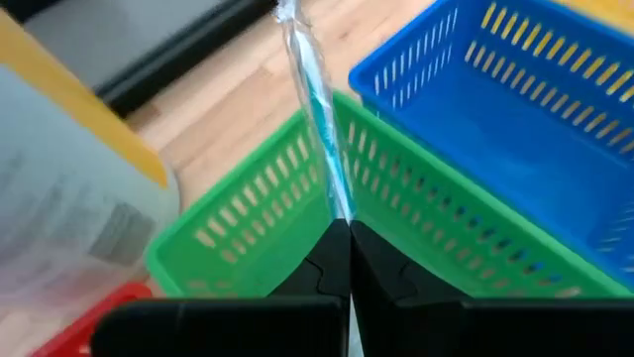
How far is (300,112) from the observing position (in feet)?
0.48

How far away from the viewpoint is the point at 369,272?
73mm

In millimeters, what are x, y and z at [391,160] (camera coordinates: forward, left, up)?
(151, -34, 10)

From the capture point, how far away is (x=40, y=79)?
0.350 ft

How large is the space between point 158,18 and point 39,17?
116 millimetres

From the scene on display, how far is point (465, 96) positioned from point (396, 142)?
0.10 m

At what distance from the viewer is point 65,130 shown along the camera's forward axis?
0.11 metres

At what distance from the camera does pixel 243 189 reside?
0.14m

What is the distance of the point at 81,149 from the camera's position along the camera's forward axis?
0.12 meters

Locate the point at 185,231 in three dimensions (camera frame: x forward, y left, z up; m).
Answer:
(0.133, 0.056, -0.021)

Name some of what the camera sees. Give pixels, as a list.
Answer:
- clear-wrapped toothbrush (312,99)

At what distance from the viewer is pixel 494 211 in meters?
0.12

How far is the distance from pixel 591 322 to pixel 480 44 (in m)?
0.21

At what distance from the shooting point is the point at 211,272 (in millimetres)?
152

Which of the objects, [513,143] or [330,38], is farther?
[330,38]

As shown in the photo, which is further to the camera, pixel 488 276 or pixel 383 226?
pixel 383 226

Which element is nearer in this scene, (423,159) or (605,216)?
(423,159)

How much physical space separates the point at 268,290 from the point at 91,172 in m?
0.10
